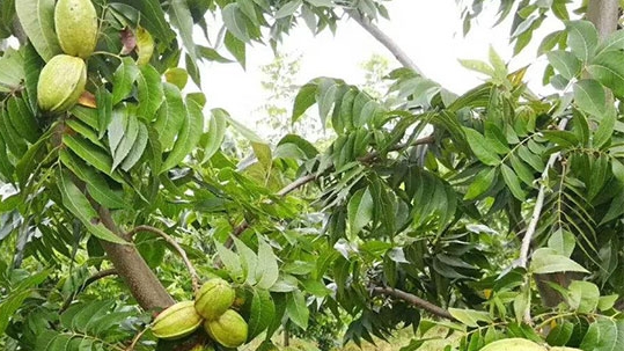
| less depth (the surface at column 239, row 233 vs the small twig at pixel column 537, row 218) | small twig at pixel column 537, row 218 |
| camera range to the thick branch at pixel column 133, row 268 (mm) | 833 |
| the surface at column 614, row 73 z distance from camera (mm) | 785 |
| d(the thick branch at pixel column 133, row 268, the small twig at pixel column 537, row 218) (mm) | 332 |
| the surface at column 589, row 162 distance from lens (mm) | 816 |
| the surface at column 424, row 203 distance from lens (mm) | 929 |
